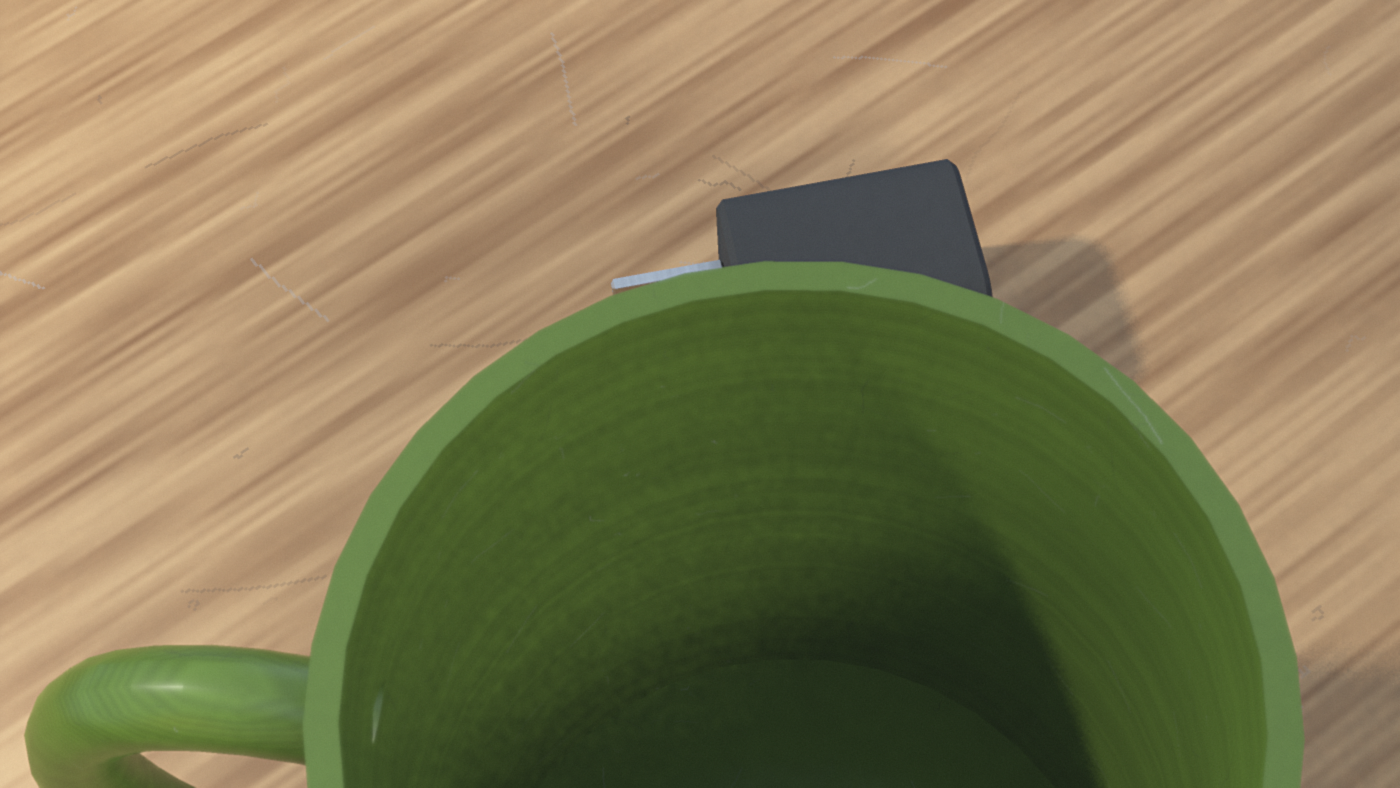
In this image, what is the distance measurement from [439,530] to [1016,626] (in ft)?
0.252

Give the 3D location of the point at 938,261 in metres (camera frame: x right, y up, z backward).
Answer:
(0.030, 0.017, -0.299)

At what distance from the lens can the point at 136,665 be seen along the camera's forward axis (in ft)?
0.708

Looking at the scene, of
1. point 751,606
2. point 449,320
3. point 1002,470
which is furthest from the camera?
point 449,320

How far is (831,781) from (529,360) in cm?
10.0

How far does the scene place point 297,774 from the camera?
0.300m

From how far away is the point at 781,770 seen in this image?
0.963 ft

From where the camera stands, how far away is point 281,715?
212mm

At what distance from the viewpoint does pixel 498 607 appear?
0.244 metres

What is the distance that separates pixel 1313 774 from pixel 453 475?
0.440 ft

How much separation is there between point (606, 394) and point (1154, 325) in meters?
0.124

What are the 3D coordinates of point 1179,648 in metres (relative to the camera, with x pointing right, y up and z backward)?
(0.046, -0.024, -0.224)

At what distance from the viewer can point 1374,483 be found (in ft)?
1.027

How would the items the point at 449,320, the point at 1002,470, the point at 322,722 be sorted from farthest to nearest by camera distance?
the point at 449,320
the point at 1002,470
the point at 322,722

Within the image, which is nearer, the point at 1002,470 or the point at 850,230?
the point at 1002,470

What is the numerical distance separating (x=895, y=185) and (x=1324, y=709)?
0.283ft

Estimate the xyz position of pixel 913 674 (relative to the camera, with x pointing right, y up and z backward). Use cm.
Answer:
(2.7, -3.5, -29.6)

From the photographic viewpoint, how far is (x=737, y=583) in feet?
0.907

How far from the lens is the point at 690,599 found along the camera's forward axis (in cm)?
27.7

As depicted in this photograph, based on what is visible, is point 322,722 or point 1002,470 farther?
point 1002,470

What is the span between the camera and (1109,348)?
1.062 ft

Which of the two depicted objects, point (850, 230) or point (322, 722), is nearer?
point (322, 722)
